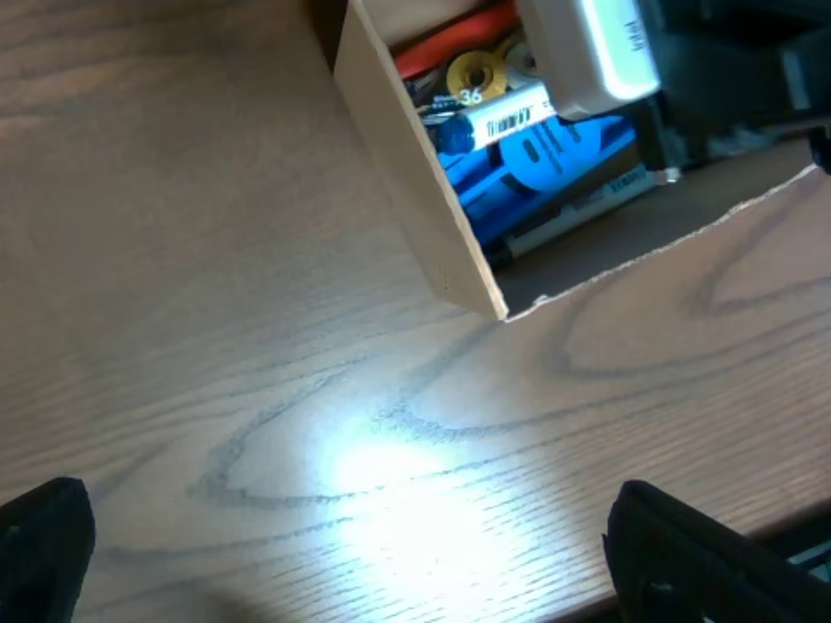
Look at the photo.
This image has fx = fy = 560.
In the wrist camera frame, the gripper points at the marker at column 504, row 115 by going up.
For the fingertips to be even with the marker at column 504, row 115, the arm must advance 21.1 cm.
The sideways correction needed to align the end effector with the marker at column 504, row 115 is 7.6 cm to the right.
